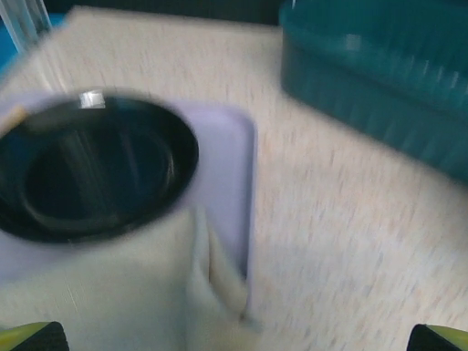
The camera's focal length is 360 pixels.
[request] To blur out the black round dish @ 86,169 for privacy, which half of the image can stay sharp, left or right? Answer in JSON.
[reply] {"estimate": "right"}
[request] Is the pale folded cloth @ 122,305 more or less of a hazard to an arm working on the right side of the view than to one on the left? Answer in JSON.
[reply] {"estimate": "less"}
